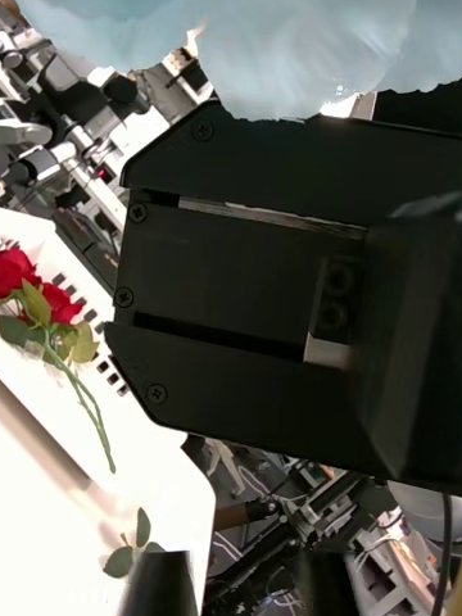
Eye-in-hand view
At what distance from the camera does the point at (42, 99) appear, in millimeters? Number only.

2055

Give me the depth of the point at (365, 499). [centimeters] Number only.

86.3

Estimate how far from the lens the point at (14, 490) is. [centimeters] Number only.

47.9

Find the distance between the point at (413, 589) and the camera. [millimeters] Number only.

2333

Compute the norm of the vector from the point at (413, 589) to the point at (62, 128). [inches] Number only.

102.6

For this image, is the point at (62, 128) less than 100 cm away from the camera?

no

